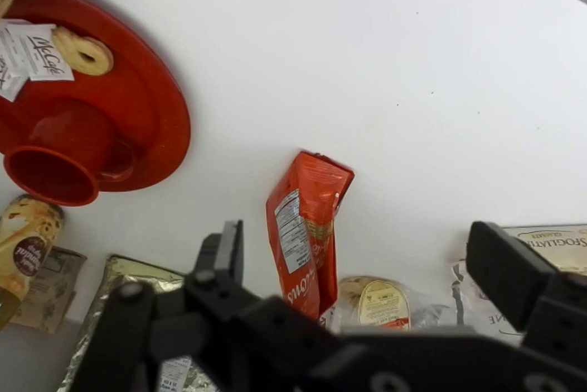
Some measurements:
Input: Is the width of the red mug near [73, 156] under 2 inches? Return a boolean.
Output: false
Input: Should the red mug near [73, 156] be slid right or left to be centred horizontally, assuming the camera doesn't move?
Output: right
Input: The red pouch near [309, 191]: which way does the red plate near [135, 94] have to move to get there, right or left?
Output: right
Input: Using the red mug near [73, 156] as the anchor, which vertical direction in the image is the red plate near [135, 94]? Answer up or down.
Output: up
